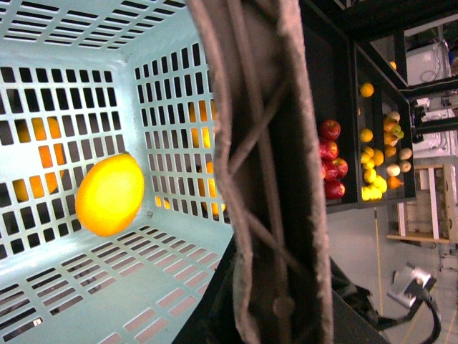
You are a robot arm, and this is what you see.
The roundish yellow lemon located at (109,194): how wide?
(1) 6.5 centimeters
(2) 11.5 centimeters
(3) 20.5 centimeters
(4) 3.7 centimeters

(1)

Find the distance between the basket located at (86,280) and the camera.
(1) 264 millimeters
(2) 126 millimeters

(1)

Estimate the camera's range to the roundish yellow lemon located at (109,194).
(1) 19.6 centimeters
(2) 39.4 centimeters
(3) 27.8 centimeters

(3)

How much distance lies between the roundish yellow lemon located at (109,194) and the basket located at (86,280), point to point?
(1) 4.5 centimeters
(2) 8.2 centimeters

(2)

